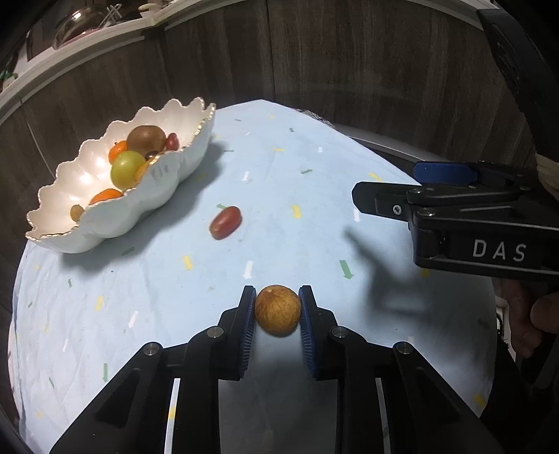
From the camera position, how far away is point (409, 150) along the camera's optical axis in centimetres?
35.5

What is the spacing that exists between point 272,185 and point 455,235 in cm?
17.0

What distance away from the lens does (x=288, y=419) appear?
82 millimetres

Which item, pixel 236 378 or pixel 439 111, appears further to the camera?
pixel 439 111

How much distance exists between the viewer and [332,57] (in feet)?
0.94

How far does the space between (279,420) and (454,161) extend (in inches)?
19.49

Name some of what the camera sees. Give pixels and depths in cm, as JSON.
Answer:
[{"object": "green fruit", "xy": [128, 168], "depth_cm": 18.7}, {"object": "white scalloped bowl", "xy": [105, 227], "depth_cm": 12.7}, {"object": "round tan fruit", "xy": [278, 310], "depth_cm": 10.0}, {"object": "red oblong fruit", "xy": [226, 217], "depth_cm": 16.3}, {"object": "light blue tablecloth", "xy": [175, 297], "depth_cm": 13.5}, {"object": "kiwi", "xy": [146, 140], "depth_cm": 23.0}]

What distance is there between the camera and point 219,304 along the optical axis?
130 millimetres

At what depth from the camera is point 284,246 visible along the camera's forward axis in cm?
15.5

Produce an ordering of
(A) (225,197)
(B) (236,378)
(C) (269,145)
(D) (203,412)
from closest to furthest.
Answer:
(D) (203,412) < (B) (236,378) < (A) (225,197) < (C) (269,145)

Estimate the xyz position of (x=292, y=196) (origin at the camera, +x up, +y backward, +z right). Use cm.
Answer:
(3.6, -18.8, 1.4)

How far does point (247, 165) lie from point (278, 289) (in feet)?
0.54

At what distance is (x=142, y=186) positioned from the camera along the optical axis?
134mm

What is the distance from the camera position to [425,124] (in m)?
0.29

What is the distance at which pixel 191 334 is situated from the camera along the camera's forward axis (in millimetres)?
118

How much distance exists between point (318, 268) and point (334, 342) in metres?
0.07

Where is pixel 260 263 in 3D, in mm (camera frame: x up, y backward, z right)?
(-18, -148, -11)
